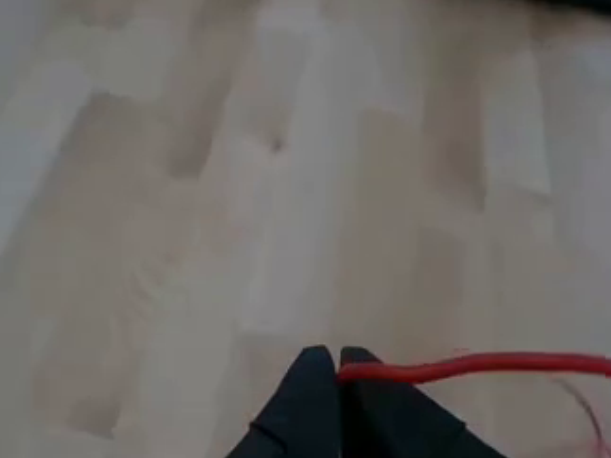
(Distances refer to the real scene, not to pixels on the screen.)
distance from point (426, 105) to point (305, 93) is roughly 8.5 cm
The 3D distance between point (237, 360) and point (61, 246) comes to 11.1 cm.
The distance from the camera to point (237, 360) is 29.3 cm.
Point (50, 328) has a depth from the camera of 28.6 cm.
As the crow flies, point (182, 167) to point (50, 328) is 12.3 cm.
